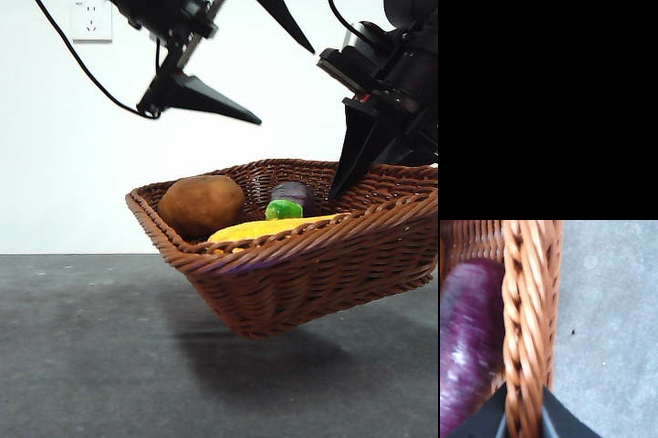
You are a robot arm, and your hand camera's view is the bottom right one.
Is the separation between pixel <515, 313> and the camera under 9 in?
yep
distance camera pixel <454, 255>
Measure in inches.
7.6 in from the camera.
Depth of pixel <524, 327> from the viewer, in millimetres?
Close to 99 mm.
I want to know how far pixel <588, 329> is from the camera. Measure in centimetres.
23.9 cm.
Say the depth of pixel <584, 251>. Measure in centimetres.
Estimated at 24.8 cm.
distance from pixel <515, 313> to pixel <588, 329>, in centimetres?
Looks like 14.6 cm.
